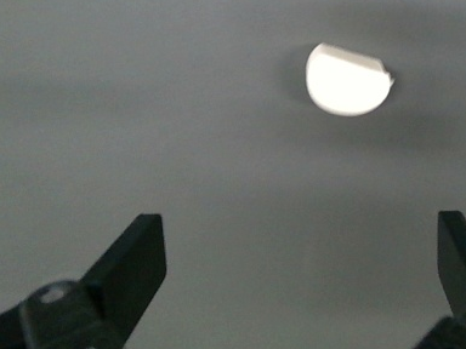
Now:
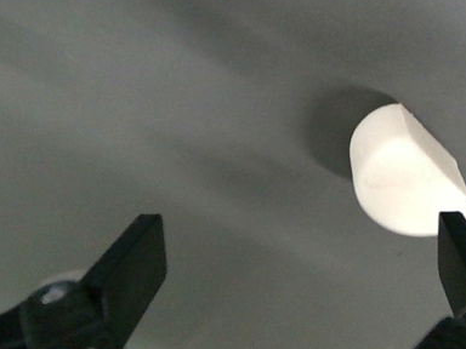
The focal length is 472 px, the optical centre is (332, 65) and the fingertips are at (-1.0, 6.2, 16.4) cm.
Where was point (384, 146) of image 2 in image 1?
[318, 61]
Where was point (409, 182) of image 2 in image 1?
[343, 79]
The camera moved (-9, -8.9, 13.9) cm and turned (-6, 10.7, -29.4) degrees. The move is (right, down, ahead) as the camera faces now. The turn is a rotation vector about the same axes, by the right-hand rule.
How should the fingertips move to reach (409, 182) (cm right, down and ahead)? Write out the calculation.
Same point in image 1: (343, 79)
Lens distortion: small
Without the rotation = (343, 79) rotated by (6, -10.7, 29.4) degrees = (262, 13)
Shift in y = 13 − 182 = -169 px
Pixels from centre = 13 − 65 = -52 px
Depth = (focal length × move down − pixels from centre × move ahead) ÷ shift = (472 × (-8.9) − (-52) × 13.9) ÷ (-169) = (-4200.8 − (-722.8)) ÷ (-169) = -3478 ÷ (-169) = 20.6 cm
Right of the camera = (x − centre x) × depth ÷ focal length = (409 − 332) × 20.6 ÷ 472 = 3.4 cm
Down from the camera = (y − centre y) × depth ÷ focal length = (182 − 65) × 20.6 ÷ 472 = 5.1 cm
From the fingertips = (right, down, depth) − fingertips = (3.4, 5.1, 20.6) − (-1.0, 6.2, 16.4) = (4.4, -1.1, 4.2) cm
Would closing now pinch that exact spot? no
